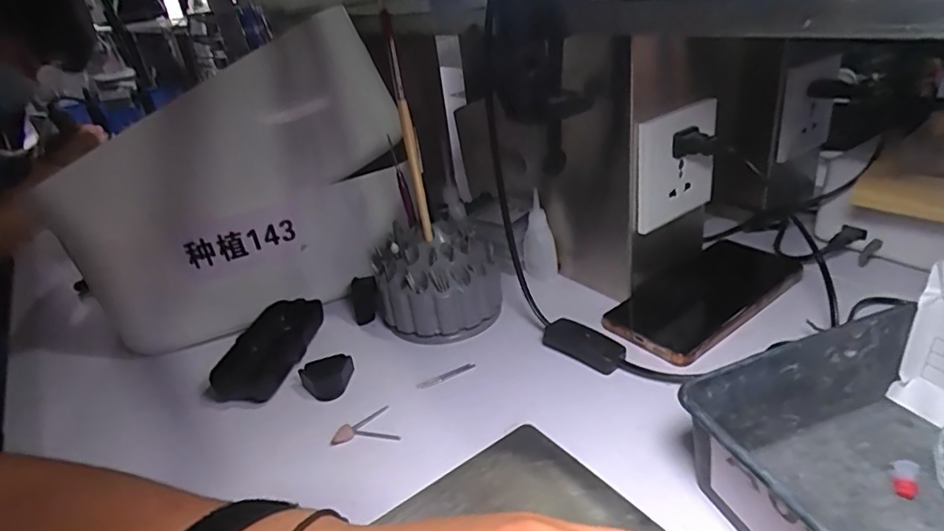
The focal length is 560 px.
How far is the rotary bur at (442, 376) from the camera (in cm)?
41.5
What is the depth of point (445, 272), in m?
0.43
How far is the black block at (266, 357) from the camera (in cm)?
44.9
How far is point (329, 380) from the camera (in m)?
0.41
